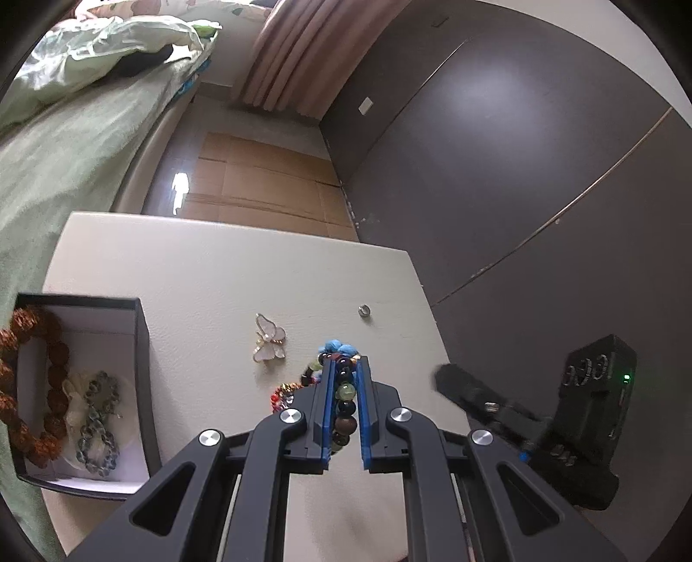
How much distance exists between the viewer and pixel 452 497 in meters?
0.04

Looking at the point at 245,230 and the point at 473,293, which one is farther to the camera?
the point at 473,293

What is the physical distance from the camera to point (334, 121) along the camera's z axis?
4.343 ft

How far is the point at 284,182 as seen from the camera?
1.04m

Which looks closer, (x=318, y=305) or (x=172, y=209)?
(x=318, y=305)

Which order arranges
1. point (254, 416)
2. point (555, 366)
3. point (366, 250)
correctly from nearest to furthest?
1. point (254, 416)
2. point (366, 250)
3. point (555, 366)

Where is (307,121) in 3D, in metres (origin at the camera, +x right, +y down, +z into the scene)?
(-0.251, -1.137, 1.443)

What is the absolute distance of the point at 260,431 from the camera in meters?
0.07

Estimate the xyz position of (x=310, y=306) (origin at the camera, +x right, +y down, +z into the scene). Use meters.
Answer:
(-0.035, 0.010, 0.259)

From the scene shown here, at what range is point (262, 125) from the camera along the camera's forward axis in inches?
47.13

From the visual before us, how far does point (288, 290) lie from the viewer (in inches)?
10.02

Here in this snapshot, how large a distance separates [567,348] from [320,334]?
54.8 centimetres

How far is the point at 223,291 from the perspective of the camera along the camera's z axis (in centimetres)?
21.7

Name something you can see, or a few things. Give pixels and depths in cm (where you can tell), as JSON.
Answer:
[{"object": "black box", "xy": [141, 346], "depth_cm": 12.4}, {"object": "desk", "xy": [207, 276], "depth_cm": 21.5}, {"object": "butterfly brooch", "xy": [268, 343], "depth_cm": 21.6}, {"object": "beaded bracelet", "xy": [343, 396]}]

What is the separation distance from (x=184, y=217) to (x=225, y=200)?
0.568ft

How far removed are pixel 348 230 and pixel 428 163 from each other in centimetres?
44.2

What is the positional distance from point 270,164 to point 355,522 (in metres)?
1.24

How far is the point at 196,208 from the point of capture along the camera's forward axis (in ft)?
2.48
